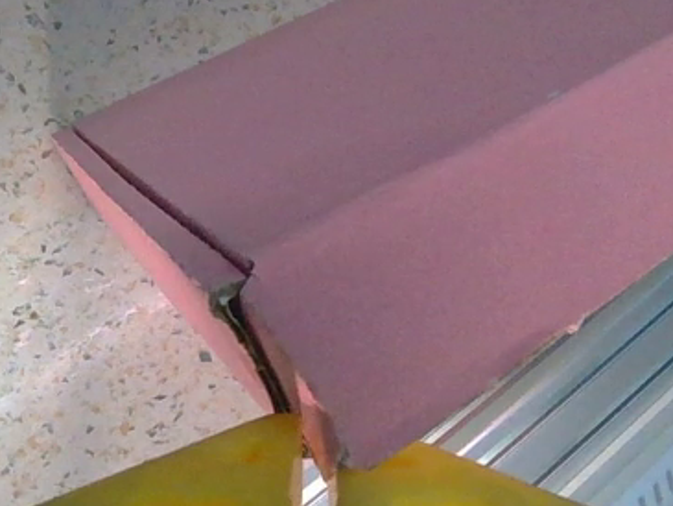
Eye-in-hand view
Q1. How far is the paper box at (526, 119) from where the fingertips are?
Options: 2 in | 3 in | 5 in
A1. 2 in

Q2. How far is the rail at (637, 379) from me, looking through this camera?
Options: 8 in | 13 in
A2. 13 in

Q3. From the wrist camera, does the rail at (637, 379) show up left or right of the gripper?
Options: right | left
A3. right

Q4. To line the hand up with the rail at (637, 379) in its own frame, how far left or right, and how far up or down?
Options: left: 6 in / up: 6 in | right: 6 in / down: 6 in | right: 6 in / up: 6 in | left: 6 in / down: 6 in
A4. right: 6 in / down: 6 in

